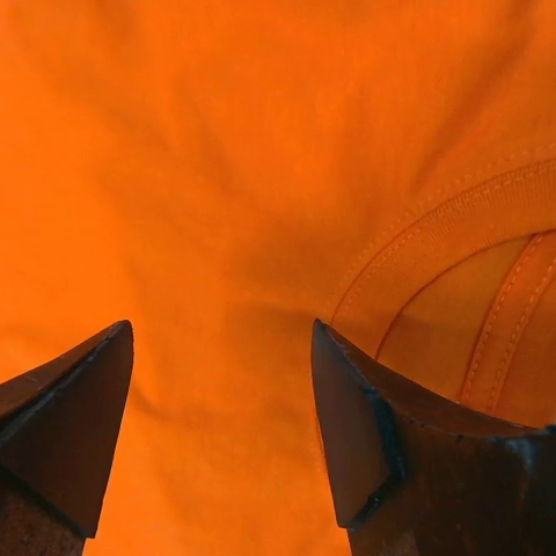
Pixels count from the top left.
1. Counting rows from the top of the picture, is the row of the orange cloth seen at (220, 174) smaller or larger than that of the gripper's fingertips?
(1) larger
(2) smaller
2
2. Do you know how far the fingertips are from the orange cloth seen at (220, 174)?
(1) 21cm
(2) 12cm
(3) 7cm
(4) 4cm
3
